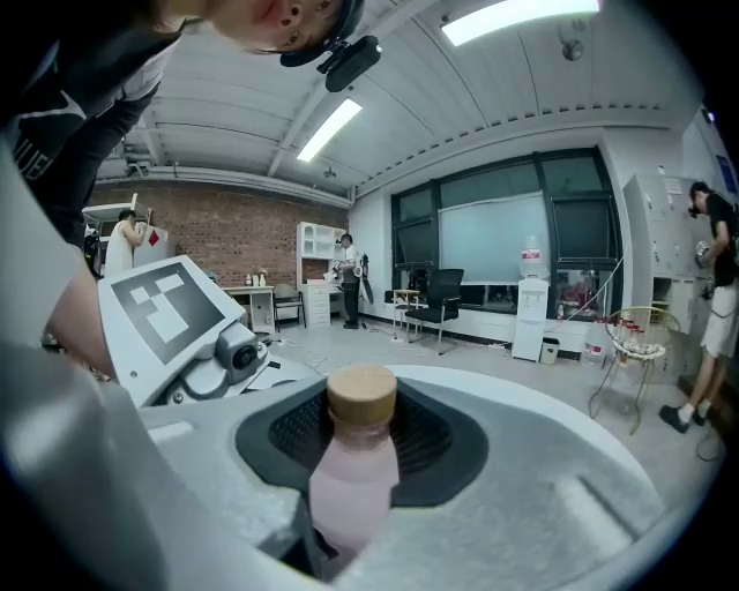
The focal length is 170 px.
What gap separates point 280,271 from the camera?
2997 mm

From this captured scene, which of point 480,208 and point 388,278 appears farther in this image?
point 388,278

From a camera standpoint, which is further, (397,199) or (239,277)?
(397,199)

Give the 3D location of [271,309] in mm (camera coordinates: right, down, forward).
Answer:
(-1490, 307, 2552)

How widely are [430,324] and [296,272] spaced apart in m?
2.560

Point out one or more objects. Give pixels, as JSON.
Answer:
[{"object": "small container", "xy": [353, 486]}]

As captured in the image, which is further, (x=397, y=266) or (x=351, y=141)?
(x=397, y=266)

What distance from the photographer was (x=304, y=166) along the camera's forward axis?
2612 millimetres

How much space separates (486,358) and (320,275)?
10.197 feet

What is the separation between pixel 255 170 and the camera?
245.0 cm

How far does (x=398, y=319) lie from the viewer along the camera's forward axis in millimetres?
2971

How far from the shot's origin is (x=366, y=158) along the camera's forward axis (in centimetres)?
249.5

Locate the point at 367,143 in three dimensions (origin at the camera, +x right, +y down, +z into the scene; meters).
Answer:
(0.021, -2.169, 2.129)

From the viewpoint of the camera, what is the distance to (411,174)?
2.553 metres

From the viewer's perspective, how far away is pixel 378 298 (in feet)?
10.882

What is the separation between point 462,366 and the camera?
4.822ft

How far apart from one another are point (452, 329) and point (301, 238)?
284.8 centimetres

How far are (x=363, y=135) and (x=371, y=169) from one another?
0.860m
